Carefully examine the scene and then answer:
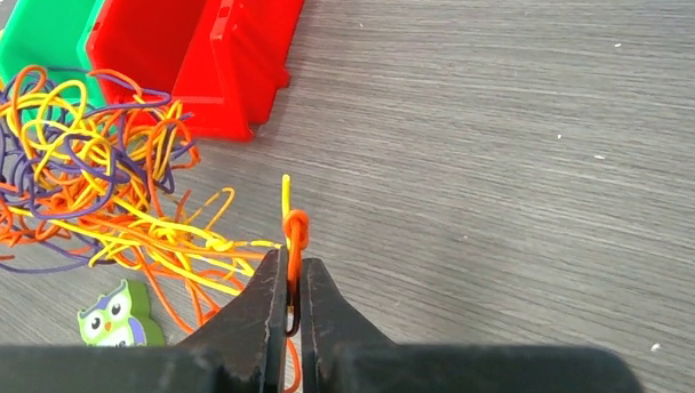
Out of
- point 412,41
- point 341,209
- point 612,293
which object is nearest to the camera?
point 612,293

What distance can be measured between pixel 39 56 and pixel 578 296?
438mm

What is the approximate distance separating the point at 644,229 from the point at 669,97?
0.07m

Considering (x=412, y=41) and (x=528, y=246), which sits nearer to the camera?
(x=528, y=246)

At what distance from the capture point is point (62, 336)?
346mm

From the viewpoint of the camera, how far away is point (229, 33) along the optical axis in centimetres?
28.1

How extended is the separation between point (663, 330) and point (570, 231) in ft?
0.18

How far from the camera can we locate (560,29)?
0.29 metres

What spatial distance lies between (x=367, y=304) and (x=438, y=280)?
0.133 ft

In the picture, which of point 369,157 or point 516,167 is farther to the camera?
point 369,157

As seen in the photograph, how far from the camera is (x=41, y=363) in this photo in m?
0.03

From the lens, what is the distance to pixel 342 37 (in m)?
0.35

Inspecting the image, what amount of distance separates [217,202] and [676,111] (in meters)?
0.26

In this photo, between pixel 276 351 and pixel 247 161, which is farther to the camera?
pixel 247 161

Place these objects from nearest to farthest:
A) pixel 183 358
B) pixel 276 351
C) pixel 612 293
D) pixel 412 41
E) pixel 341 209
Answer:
1. pixel 183 358
2. pixel 276 351
3. pixel 612 293
4. pixel 341 209
5. pixel 412 41

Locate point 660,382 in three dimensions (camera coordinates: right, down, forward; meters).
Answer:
(0.129, 0.077, 0.212)

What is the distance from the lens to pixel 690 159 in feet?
0.78

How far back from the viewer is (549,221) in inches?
9.91

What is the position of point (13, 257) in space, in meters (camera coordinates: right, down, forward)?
(-0.289, 0.053, 0.399)

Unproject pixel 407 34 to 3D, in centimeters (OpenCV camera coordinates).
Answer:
(3.8, -10.4, 32.6)

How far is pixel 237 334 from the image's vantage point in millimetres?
83

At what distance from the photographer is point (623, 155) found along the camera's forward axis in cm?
25.0

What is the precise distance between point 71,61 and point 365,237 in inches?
13.01
